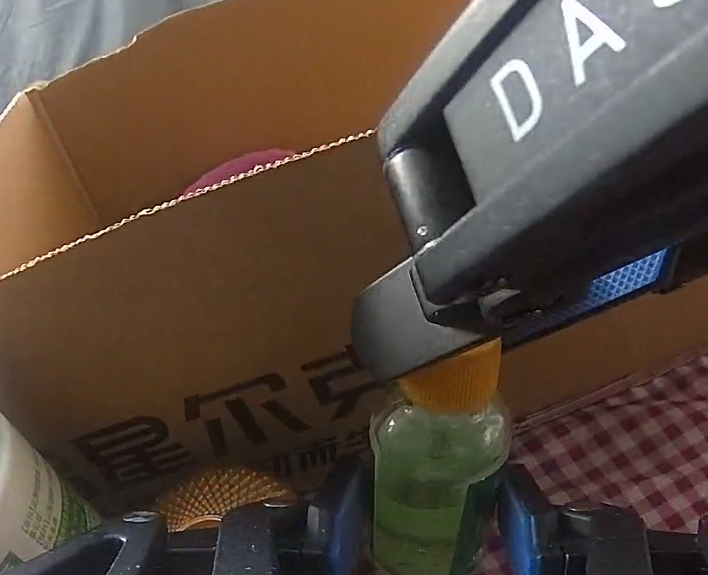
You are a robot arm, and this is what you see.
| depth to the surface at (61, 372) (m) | 0.143 |
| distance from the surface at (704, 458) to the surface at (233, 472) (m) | 0.130 |
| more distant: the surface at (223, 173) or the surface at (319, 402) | surface at (223, 173) |
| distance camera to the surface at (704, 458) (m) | 0.159 |
